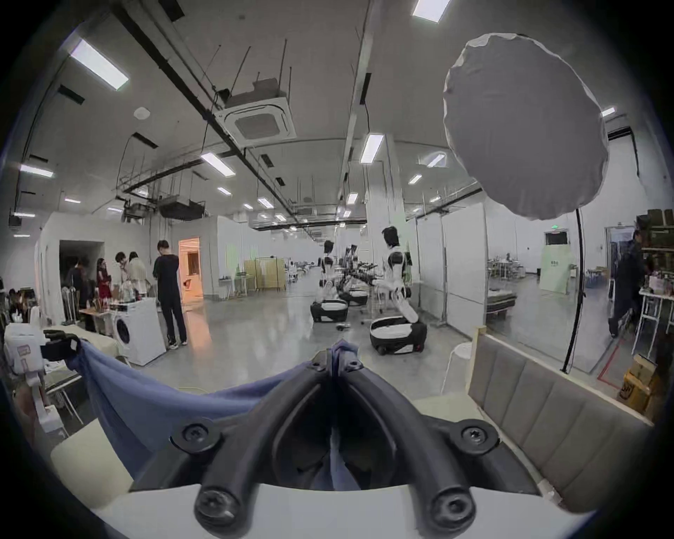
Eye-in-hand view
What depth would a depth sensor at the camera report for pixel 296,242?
The camera is 25.5ft from pixel 296,242.
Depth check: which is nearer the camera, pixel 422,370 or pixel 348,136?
That would be pixel 422,370.
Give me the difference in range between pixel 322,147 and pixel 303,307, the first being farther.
Around 3.3ft, I think.
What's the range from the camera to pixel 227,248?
22.2ft.
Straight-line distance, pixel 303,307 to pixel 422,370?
roughly 12.1ft
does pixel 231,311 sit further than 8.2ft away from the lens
yep
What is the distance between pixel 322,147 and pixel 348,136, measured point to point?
About 7.4ft apart.
